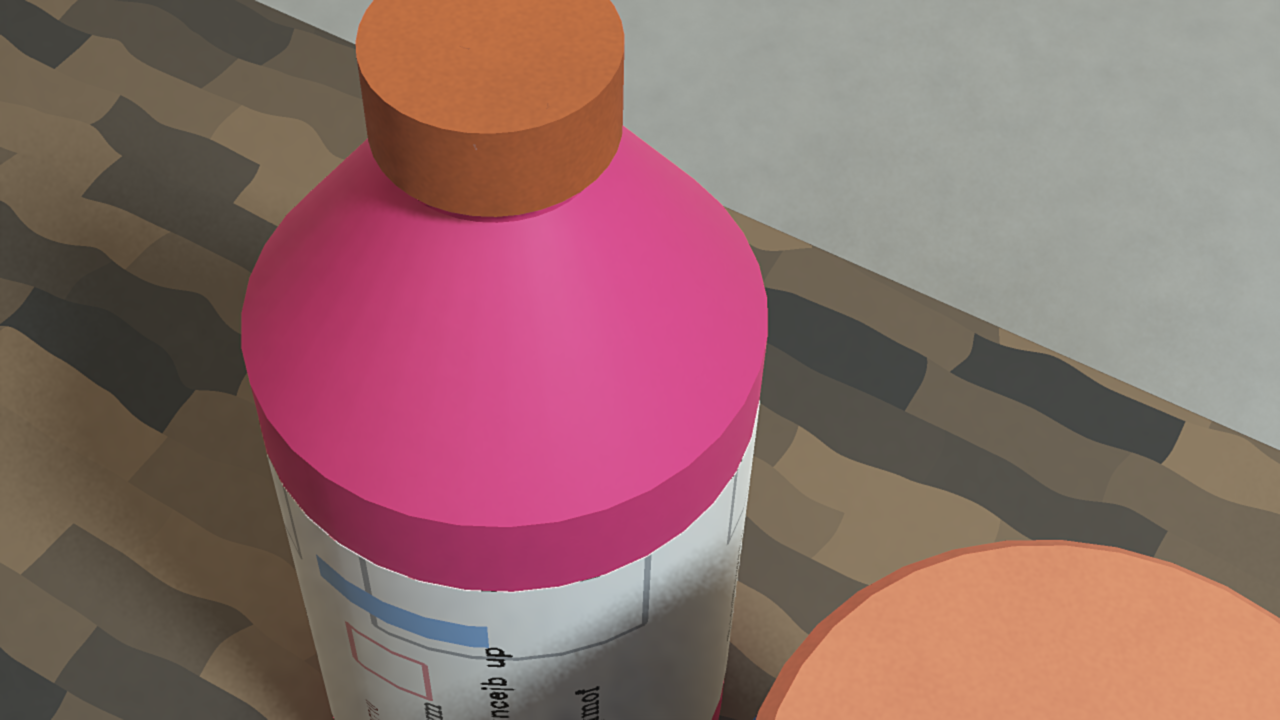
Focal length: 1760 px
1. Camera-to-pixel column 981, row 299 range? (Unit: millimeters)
1557 millimetres
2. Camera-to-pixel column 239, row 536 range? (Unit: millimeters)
335 millimetres
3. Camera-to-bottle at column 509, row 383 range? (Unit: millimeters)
207 millimetres
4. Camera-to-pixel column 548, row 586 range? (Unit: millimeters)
224 millimetres
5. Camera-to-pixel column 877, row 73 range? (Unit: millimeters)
1735 millimetres
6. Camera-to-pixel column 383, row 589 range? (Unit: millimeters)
230 millimetres
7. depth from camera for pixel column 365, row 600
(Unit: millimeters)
236 millimetres
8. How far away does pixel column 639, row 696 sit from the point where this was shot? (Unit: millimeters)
258 millimetres
